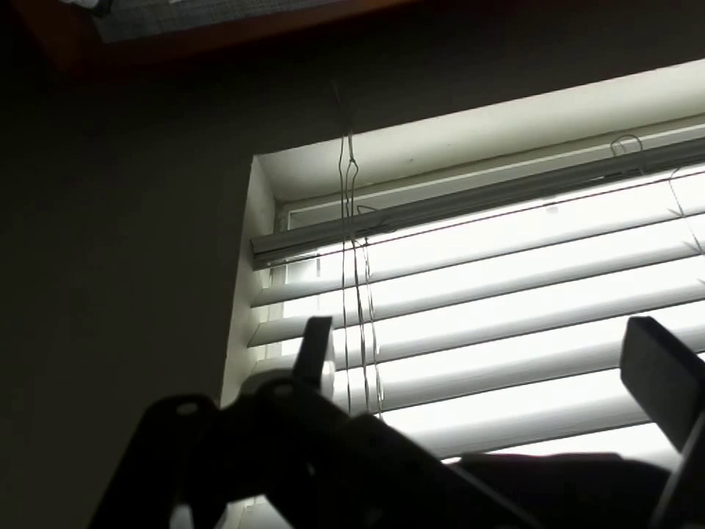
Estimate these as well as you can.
Does the camera see point 249,220 from a shorter distance than the blind @ 529,368? Return a boolean.
False
What depth does the camera see point 501,289 at?
45.7 centimetres
point 368,326 further than 20 centimetres from cam
Return a boolean.
True
Compute the norm of the vector from the blind @ 529,368 to point 368,326.
14.0 centimetres
Point 461,292: how much farther than point 573,359?
6.3 centimetres
What's the camera's distance to point 8,274?
56.1 centimetres
